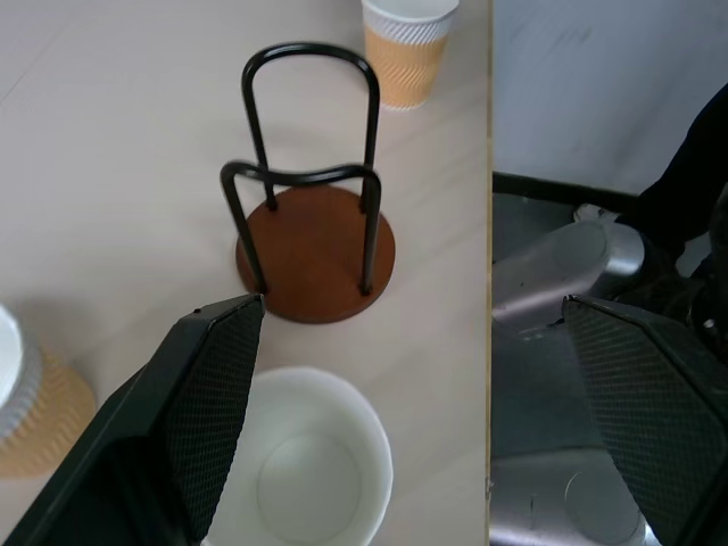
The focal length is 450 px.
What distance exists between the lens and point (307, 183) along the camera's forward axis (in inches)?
6.65

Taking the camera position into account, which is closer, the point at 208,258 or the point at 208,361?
the point at 208,361

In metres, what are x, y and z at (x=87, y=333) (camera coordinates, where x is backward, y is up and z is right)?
(-0.270, -0.035, -0.169)

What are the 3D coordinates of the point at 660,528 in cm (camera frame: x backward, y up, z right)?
(-7.2, -4.1, 4.8)

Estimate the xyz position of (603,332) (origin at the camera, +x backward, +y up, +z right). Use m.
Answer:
(-0.090, -0.011, 0.048)

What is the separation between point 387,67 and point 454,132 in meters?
0.07

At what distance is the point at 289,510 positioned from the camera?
0.23 meters

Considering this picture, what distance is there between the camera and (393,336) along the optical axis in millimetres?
280

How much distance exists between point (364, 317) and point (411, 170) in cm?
12.9

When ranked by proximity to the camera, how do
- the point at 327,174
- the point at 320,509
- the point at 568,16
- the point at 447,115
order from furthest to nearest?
1. the point at 568,16
2. the point at 447,115
3. the point at 320,509
4. the point at 327,174

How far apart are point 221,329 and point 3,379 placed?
153 millimetres

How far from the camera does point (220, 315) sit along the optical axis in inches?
3.20

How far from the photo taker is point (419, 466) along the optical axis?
245mm

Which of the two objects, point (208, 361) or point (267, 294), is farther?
point (267, 294)

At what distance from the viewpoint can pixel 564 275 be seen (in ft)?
1.51

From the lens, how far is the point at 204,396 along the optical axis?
71 mm

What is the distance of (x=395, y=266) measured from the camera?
0.30 m

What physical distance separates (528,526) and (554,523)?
1.10 inches

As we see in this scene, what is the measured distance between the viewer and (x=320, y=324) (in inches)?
11.05

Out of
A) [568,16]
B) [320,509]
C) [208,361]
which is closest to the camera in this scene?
[208,361]

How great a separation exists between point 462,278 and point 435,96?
17.8cm

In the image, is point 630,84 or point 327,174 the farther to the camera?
point 630,84

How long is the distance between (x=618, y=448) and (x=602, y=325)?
0.077ft
